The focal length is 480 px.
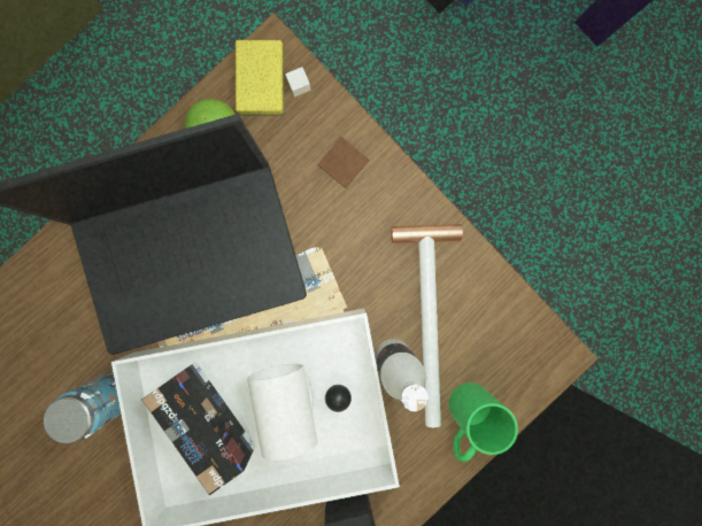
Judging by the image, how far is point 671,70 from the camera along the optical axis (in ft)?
5.610

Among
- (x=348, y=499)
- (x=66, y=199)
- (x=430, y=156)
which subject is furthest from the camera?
(x=430, y=156)

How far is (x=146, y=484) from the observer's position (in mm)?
724

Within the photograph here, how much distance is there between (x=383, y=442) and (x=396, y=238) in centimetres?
33.2

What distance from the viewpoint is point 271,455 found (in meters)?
0.668

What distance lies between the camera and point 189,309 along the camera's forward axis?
29.88 inches

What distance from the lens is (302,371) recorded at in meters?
0.695

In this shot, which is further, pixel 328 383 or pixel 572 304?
pixel 572 304

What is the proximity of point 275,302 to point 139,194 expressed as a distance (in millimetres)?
261

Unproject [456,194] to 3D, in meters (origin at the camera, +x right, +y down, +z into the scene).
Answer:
(0.375, -0.243, 1.697)

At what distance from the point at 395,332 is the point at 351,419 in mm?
159

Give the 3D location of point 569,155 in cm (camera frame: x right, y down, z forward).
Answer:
(77.7, -38.2, 170.4)

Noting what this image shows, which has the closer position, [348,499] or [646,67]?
[348,499]

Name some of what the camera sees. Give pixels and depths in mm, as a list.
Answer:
- ball (338, 397): 734 mm
- mug (485, 424): 764 mm
- block (298, 82): 746 mm
- laptop (169, 231): 757 mm

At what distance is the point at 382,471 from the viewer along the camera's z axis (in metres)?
0.756

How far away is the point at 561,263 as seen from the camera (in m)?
1.706

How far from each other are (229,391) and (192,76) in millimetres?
1306

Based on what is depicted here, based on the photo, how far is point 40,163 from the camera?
65.70 inches
